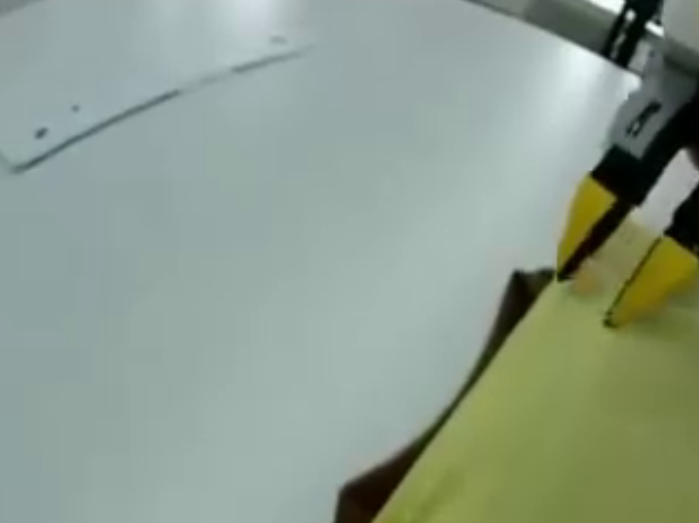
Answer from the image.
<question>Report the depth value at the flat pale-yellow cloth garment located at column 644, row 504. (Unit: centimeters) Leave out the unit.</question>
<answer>12.2</answer>
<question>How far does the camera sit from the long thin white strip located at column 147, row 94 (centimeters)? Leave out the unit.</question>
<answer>30.2</answer>
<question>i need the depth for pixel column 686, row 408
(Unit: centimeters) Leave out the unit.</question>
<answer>15.3</answer>
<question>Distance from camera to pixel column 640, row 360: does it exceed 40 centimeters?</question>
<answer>No</answer>
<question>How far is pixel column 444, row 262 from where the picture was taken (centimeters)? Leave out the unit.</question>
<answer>20.8</answer>
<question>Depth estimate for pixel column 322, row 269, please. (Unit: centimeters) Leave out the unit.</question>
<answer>19.5</answer>
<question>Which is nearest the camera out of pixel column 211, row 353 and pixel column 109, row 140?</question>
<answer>pixel column 211, row 353</answer>
